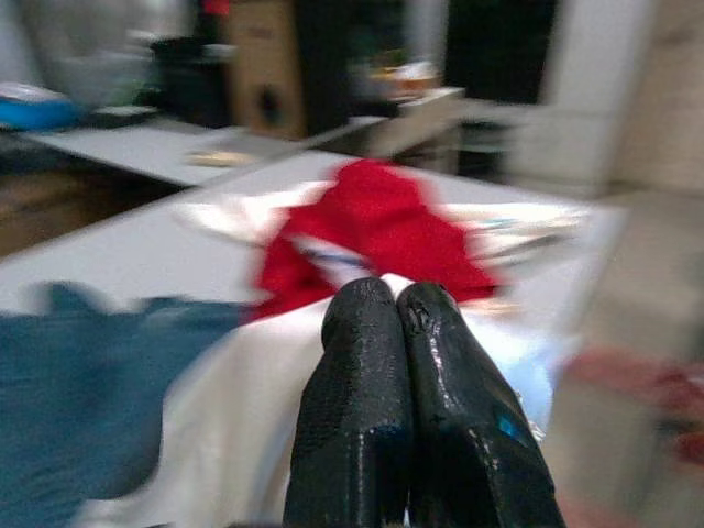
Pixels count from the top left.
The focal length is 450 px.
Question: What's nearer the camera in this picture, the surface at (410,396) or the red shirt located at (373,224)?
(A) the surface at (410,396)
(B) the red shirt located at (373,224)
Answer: (A)

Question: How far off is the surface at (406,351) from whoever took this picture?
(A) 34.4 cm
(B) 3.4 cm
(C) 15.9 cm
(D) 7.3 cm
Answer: (D)

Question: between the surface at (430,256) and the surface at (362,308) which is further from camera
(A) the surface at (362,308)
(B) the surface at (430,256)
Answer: (B)

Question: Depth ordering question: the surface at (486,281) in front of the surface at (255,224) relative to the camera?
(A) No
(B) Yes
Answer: (B)

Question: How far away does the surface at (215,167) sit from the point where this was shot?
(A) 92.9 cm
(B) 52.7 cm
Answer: (A)

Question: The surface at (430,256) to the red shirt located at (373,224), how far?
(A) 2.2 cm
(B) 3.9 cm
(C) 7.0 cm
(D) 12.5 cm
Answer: (C)

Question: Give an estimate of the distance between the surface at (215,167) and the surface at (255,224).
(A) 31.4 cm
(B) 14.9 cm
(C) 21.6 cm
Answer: (A)

